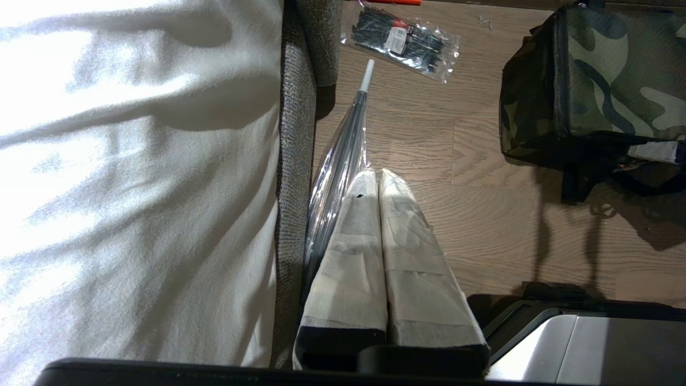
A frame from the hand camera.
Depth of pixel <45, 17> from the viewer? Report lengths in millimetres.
104 millimetres.
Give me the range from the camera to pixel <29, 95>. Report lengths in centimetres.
10.2 centimetres.
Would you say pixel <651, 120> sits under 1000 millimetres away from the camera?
Yes.
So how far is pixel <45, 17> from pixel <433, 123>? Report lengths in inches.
25.1 inches.
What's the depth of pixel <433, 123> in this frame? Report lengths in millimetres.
676 millimetres.
